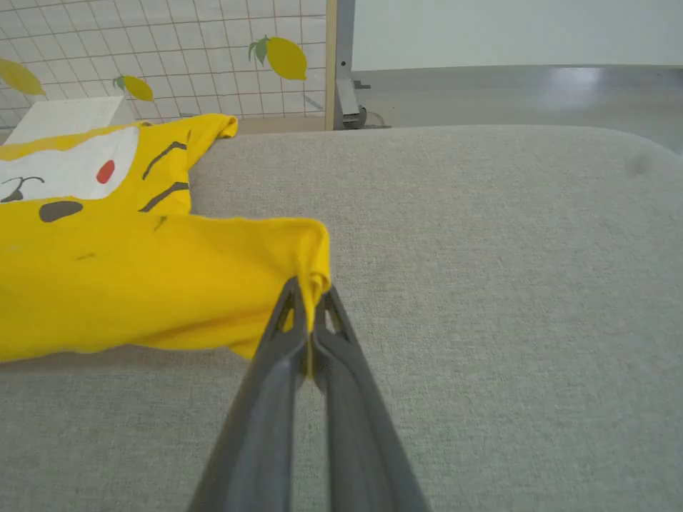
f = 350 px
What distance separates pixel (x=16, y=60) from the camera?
From the lens, pixel (x=16, y=60) is about 64.9 cm away.

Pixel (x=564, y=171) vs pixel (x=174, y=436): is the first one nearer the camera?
no

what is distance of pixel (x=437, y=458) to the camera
Judging by eye, pixel (x=437, y=458) is 17.8 cm from the camera.

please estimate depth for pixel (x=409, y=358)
Pixel (x=409, y=358) has a depth from the camera of 20.5 cm.

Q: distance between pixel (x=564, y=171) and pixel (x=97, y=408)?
The distance separating pixel (x=564, y=171) and pixel (x=97, y=408) is roughly 38.4 cm.

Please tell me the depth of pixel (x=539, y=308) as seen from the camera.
The depth of pixel (x=539, y=308) is 23.2 cm.

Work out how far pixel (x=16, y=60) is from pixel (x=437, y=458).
A string stretched from pixel (x=16, y=60) to pixel (x=437, y=458) would measure 101.5 cm.

